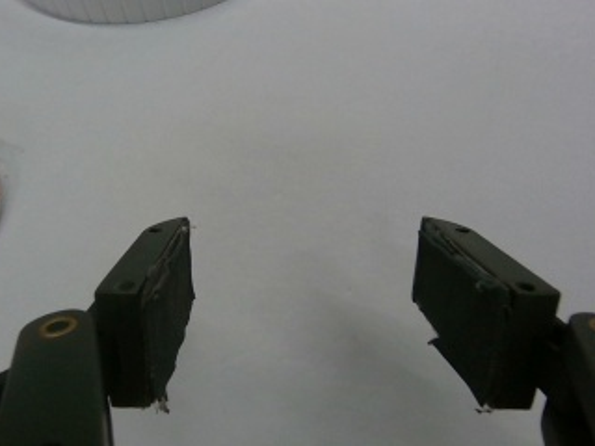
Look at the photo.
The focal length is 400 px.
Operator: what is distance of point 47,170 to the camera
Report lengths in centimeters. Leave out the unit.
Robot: 15.7
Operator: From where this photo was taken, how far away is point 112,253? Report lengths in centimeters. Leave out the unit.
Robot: 14.0
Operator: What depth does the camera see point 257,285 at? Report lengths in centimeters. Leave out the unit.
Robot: 13.6
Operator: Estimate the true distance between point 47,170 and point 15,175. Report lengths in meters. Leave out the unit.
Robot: 0.013
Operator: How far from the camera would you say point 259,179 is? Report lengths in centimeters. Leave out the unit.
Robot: 15.9
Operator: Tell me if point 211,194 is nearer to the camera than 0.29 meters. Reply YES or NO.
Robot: YES
